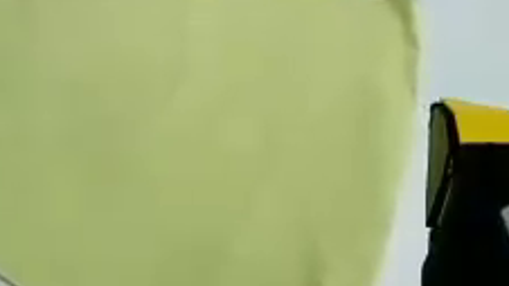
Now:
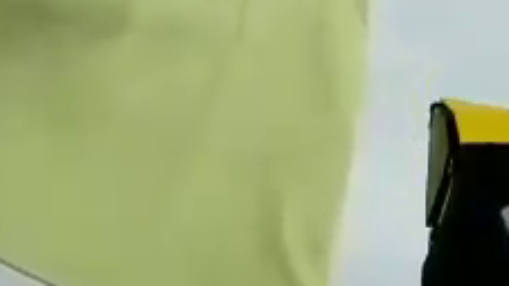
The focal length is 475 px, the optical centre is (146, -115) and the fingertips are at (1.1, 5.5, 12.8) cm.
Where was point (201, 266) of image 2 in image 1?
out of view
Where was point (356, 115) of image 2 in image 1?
[398, 186]
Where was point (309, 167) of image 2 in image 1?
[350, 234]
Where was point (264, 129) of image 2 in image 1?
[309, 191]
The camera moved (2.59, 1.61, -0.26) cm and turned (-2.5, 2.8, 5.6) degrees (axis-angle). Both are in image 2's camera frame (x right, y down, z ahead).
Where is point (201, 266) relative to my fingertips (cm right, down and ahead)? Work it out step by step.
Same point in image 1: out of view, so can't triangulate
Depth by eye: about 14.1 cm
Right of the camera: about 2.1 cm
Down from the camera: about 14.9 cm
Offset = (right, down, depth) - fingertips = (2.1, 14.9, 14.1) - (1.1, 5.5, 12.8) = (1.0, 9.4, 1.3) cm
Would the fingertips close on that exact spot? no
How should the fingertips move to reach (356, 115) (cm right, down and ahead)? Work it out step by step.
Same point in image 1: (398, 186)
Lens distortion: too large to triangulate
Depth by eye: about 18.1 cm
Right of the camera: about 9.5 cm
Down from the camera: about 10.4 cm
Offset = (right, down, depth) - fingertips = (9.5, 10.4, 18.1) - (1.1, 5.5, 12.8) = (8.4, 4.9, 5.3) cm
Would the fingertips close on that exact spot? no
